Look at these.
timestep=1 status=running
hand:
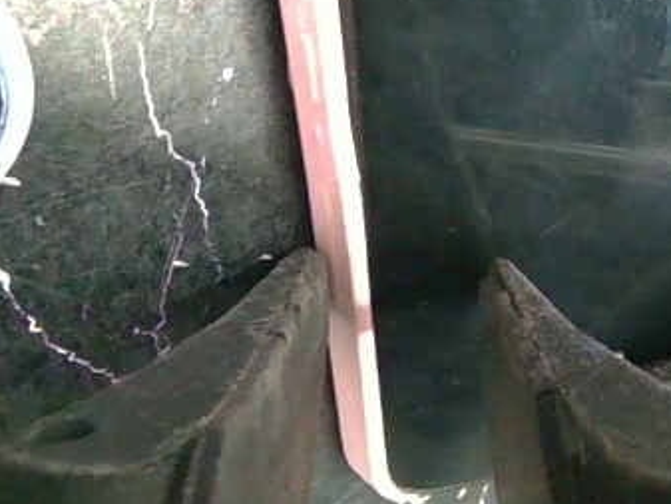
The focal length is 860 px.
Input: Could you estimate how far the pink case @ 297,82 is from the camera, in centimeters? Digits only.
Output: 13.0
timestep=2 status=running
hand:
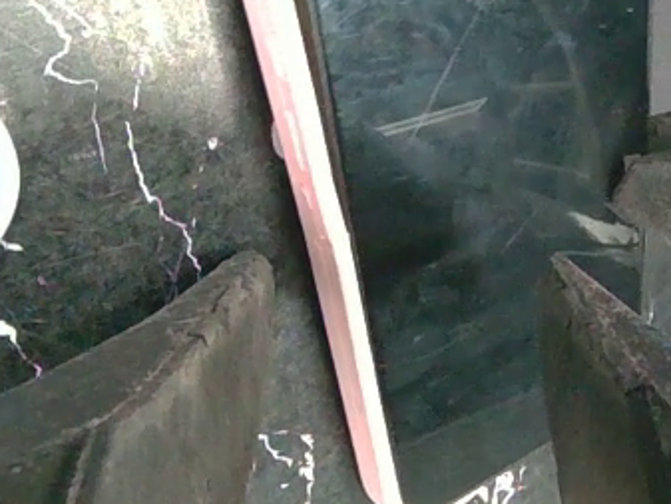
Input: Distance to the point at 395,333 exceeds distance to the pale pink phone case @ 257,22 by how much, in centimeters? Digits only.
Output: 4.2
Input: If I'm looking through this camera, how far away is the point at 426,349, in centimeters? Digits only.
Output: 17.5
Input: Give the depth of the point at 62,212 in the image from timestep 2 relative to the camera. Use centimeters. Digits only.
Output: 12.8
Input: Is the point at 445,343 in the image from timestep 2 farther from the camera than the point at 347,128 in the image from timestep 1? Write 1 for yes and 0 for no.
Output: 1
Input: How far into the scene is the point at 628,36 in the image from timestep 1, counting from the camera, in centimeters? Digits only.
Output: 13.2
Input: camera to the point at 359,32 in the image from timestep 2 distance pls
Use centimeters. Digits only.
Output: 12.8
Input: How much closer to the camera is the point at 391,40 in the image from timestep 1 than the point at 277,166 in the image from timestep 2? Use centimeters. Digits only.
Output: 2.0
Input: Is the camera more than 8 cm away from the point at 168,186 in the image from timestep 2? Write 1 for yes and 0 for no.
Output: 1
